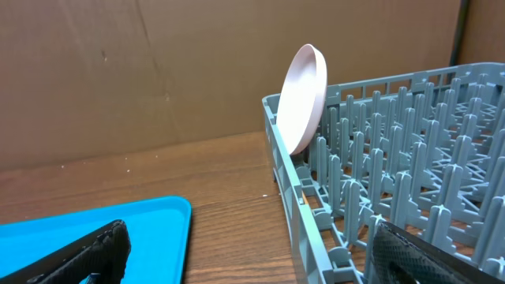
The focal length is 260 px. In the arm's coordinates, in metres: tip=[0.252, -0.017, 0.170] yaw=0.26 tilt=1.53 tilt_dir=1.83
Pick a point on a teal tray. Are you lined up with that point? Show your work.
Teal tray: at (156, 218)
Where the gripper would land if lowered vertically: below the image
Error right in the image ≈ -0.173 m
Error up in the image ≈ 0.228 m
Image right, in the arm's axes = (cos(yaw), sin(yaw)) = (cos(0.26), sin(0.26)) = (0.966, 0.257)
Image up, in the arm's axes = (-sin(yaw), cos(yaw)) = (-0.257, 0.966)
Move = error right · image right + error up · image up = -0.173 · (0.966, 0.257) + 0.228 · (-0.257, 0.966) = (-0.226, 0.176) m
New position = tip + move = (0.252, -0.017) + (-0.226, 0.176) = (0.026, 0.159) m
Length of the move = √((-0.226)² + 0.176²) = 0.286 m
Lined up (within 0.02 m)? 0.286 ≥ 0.02, so no
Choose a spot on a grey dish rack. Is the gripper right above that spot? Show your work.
Grey dish rack: at (404, 154)
Where the gripper would land if lowered vertically: below the image
Error right in the image ≈ 0.225 m
Error up in the image ≈ 0.287 m
Image right, in the arm's axes = (cos(yaw), sin(yaw)) = (cos(0.26), sin(0.26)) = (0.966, 0.257)
Image up, in the arm's axes = (-sin(yaw), cos(yaw)) = (-0.257, 0.966)
Move = error right · image right + error up · image up = 0.225 · (0.966, 0.257) + 0.287 · (-0.257, 0.966) = (0.144, 0.335) m
New position = tip + move = (0.252, -0.017) + (0.144, 0.335) = (0.396, 0.318) m
Length of the move = √(0.144² + 0.335²) = 0.365 m
Lined up (within 0.02 m)? 0.365 ≥ 0.02, so no
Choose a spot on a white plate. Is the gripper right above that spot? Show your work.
White plate: at (304, 87)
Where the gripper would land if lowered vertically: below the image
Error right in the image ≈ 0.087 m
Error up in the image ≈ 0.379 m
Image right, in the arm's axes = (cos(yaw), sin(yaw)) = (cos(0.26), sin(0.26)) = (0.966, 0.257)
Image up, in the arm's axes = (-sin(yaw), cos(yaw)) = (-0.257, 0.966)
Move = error right · image right + error up · image up = 0.087 · (0.966, 0.257) + 0.379 · (-0.257, 0.966) = (-0.013, 0.388) m
New position = tip + move = (0.252, -0.017) + (-0.013, 0.388) = (0.239, 0.371) m
Length of the move = √((-0.013)² + 0.388²) = 0.388 m
Lined up (within 0.02 m)? 0.388 ≥ 0.02, so no
